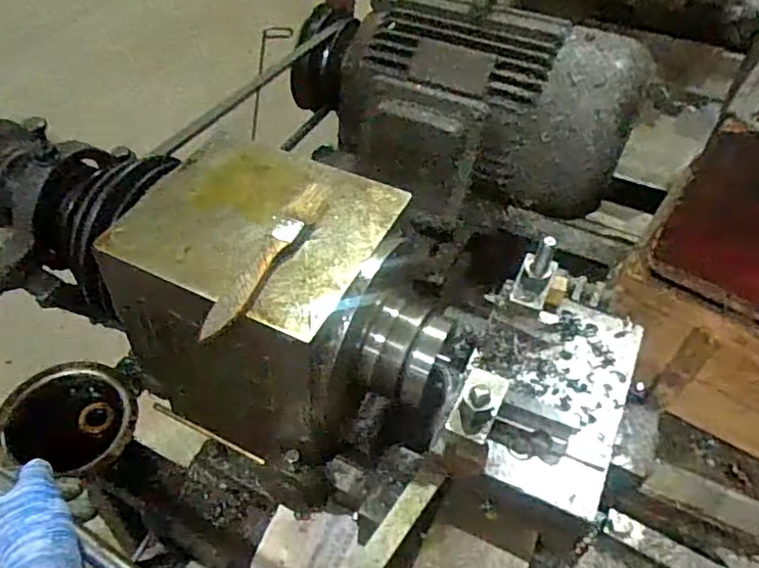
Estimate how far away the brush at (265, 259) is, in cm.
40.5
